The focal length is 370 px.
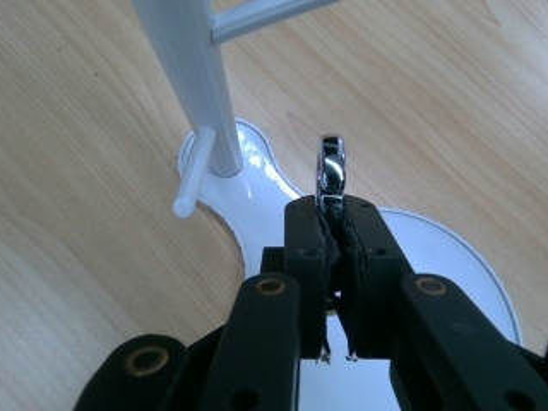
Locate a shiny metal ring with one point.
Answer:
(331,170)

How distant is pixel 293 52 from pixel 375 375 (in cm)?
21.8

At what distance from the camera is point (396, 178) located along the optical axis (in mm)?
245

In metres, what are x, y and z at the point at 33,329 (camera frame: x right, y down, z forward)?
(-0.141, 0.073, 0.225)

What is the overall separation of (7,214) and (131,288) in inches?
3.59

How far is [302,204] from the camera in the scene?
0.117 meters

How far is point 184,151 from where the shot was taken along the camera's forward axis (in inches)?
9.32

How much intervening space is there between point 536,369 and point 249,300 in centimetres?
5.1

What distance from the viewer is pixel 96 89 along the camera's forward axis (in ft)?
0.844

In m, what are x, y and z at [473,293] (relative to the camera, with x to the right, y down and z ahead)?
(0.121, 0.053, 0.217)

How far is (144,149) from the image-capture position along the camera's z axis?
24.8 centimetres

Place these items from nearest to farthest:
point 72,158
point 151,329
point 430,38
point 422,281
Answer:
point 422,281
point 151,329
point 72,158
point 430,38

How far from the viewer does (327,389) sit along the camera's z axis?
20.5 cm

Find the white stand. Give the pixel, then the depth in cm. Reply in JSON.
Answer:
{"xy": [189, 77], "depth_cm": 12.5}

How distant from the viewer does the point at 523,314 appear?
0.744 feet

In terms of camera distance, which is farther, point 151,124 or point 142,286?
point 151,124

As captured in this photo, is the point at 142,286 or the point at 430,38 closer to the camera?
the point at 142,286

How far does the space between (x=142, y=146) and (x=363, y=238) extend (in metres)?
0.200

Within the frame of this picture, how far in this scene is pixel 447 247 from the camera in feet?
0.730
